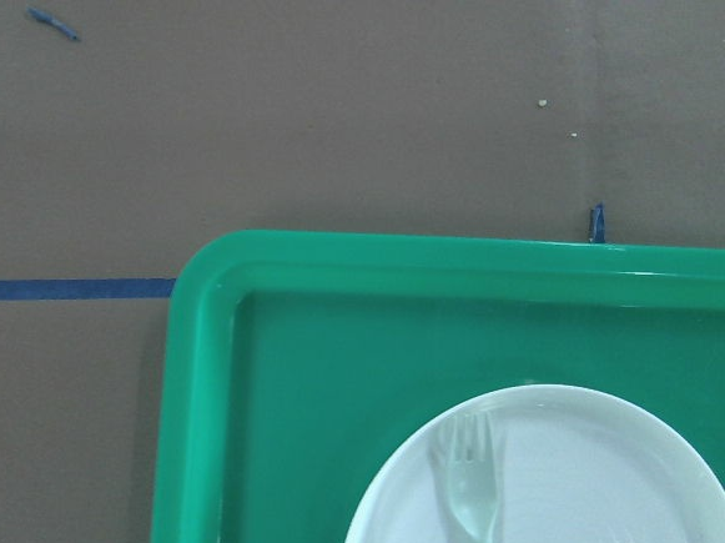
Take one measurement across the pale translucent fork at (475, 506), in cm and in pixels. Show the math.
Actual size ≈ 2.6 cm
Edges: (445, 510), (499, 503)
Size in pixels = sqrt((499 - 445)^2 + (510 - 503)^2) = 54 px
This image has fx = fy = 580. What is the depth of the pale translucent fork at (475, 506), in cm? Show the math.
Depth = focal length * actual size / size in pixels = 580 * 2.6 / 54 = 27.9 cm
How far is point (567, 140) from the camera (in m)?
0.302
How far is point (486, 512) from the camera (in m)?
0.274
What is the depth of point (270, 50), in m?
0.302
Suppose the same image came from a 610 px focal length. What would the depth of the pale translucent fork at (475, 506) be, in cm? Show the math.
Depth = focal length * actual size / size in pixels = 610 * 2.6 / 54 = 29.4 cm
